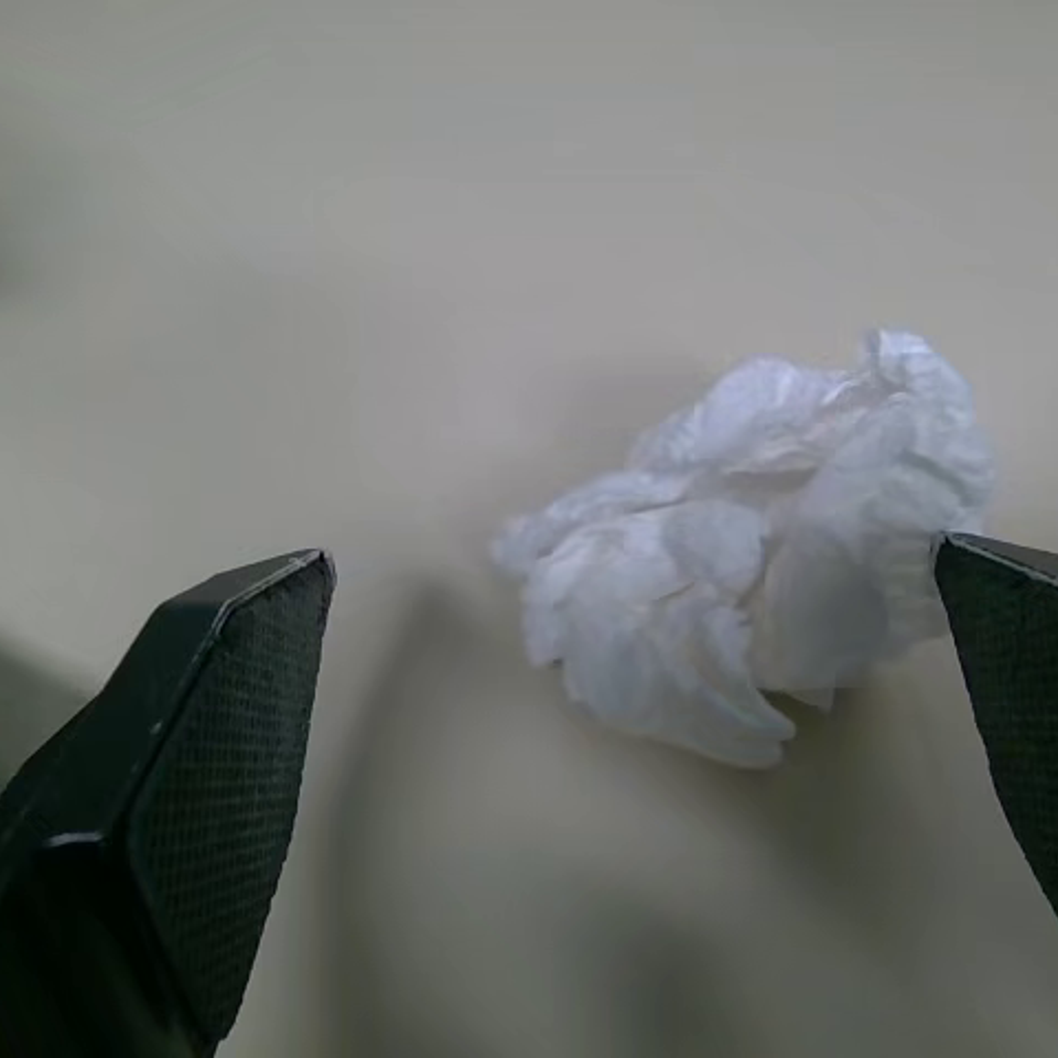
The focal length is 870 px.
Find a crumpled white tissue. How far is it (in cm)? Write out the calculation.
Position in the image: (752, 552)
Opposite edges: (570, 694), (972, 415)
Size in the image = √((972 − 570)² + (694 − 415)²) = 489 px
Physical size ≈ 5.7 cm
Depth = focal length × physical size / size in the image = 870 × 5.7 / 489 = 10.1 cm
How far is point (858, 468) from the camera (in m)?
0.097
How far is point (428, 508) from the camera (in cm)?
13.1
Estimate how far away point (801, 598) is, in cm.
9.7
